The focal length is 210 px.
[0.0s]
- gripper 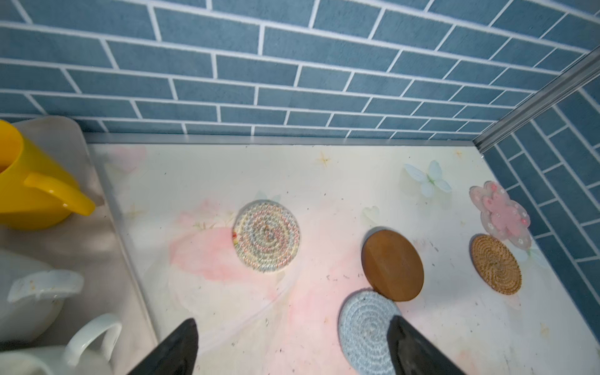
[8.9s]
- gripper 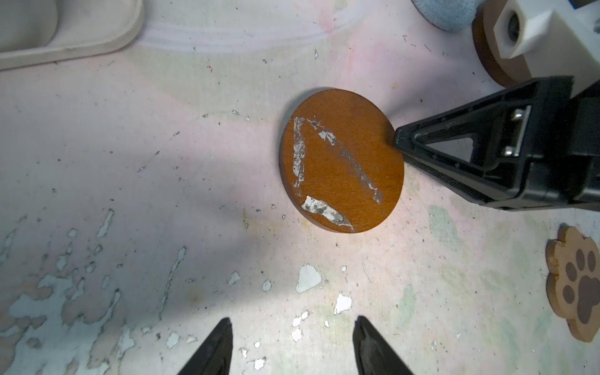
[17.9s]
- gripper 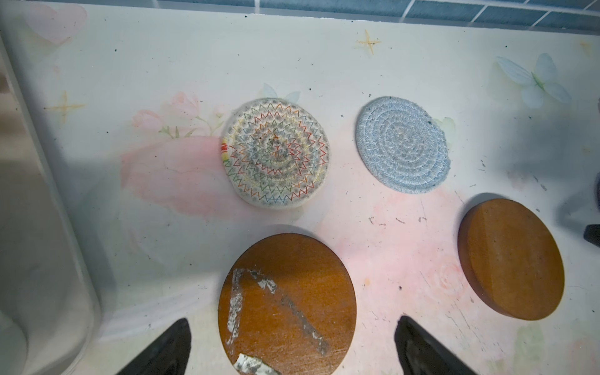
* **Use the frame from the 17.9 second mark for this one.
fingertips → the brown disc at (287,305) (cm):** 7.8
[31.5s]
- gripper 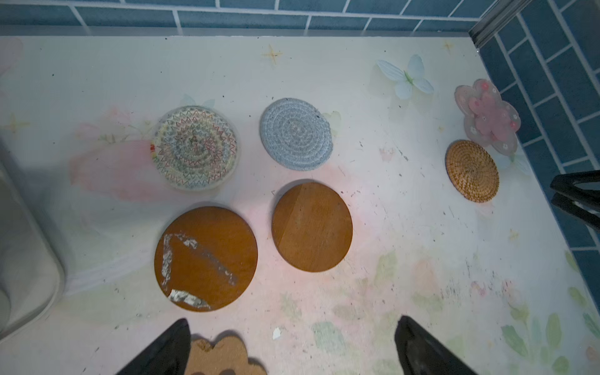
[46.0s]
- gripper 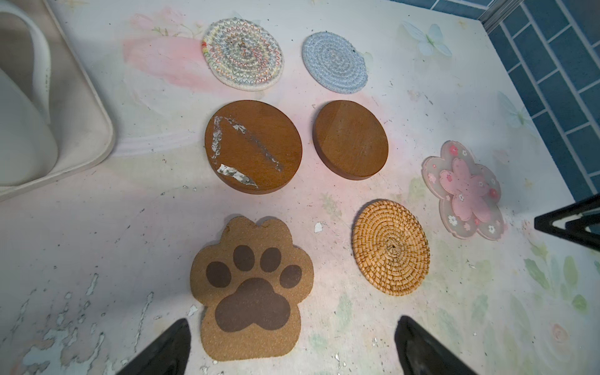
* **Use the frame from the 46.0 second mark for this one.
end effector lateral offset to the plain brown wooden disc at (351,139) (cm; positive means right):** 8.1
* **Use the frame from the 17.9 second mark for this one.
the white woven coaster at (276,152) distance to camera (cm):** 20.3
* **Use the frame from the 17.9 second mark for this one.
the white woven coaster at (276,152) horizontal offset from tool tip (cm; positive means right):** -1.4
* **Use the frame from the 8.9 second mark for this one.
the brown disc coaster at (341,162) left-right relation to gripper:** right
